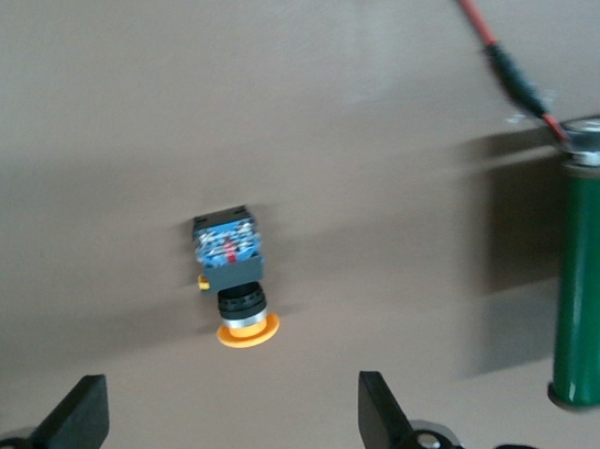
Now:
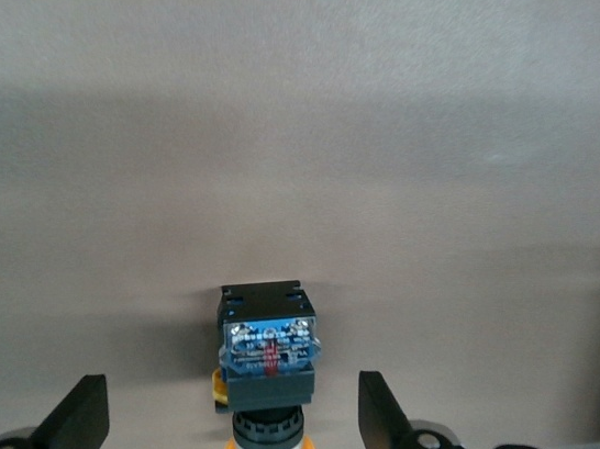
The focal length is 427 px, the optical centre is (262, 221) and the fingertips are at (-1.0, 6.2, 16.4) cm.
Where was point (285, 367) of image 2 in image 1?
[240, 255]
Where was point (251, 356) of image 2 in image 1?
[216, 250]
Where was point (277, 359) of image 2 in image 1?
[233, 250]
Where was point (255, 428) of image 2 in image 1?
[230, 302]
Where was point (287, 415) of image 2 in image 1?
[251, 291]
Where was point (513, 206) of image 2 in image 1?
[381, 129]
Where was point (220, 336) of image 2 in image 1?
[195, 245]
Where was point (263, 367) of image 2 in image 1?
[226, 257]
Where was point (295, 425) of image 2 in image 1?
[257, 297]
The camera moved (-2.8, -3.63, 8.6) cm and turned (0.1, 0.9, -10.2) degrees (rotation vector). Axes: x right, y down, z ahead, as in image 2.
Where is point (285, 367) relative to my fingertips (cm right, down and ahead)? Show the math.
Same point in image 1: (240, 255)
Lens distortion: small
Corrected for the turn = (240, 255) rotated by (-0.1, -0.9, 10.2) degrees = (228, 251)
Shift in y = 251 - 367 = -116 px
Pixels from centre = 251 - 221 = 30 px
Depth = (focal length * move down - pixels from centre * move ahead) / shift = (427 * (-3.63) - 30 * 8.6) / (-116) = (-1550.01 - 258) / (-116) = -1808.01 / (-116) = 15.6 cm
Right of the camera = (x - centre x) * depth / focal length = (285 - 262) * 15.6 / 427 = 0.8 cm
Down from the camera = (y - centre y) * depth / focal length = (367 - 221) * 15.6 / 427 = 5.3 cm
Offset = (right, down, depth) - fingertips = (0.8, 5.3, 15.6) - (-1.0, 6.2, 16.4) = (1.8, -0.9, -0.8) cm
Between the fingers? yes
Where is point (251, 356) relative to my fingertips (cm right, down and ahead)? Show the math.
Same point in image 1: (216, 250)
Lens distortion: small
Corrected for the turn = (216, 250) rotated by (-0.1, -0.9, 10.2) degrees = (205, 242)
Shift in y = 242 - 356 = -114 px
Pixels from centre = 242 - 221 = 21 px
Depth = (focal length * move down - pixels from centre * move ahead) / shift = (427 * (-3.63) - 21 * 8.6) / (-114) = (-1550.01 - 180.6) / (-114) = -1730.61 / (-114) = 15.2 cm
Right of the camera = (x - centre x) * depth / focal length = (251 - 262) * 15.2 / 427 = -0.4 cm
Down from the camera = (y - centre y) * depth / focal length = (356 - 221) * 15.2 / 427 = 4.8 cm
Offset = (right, down, depth) - fingertips = (-0.4, 4.8, 15.2) - (-1.0, 6.2, 16.4) = (0.6, -1.4, -1.2) cm
Between the fingers? maybe
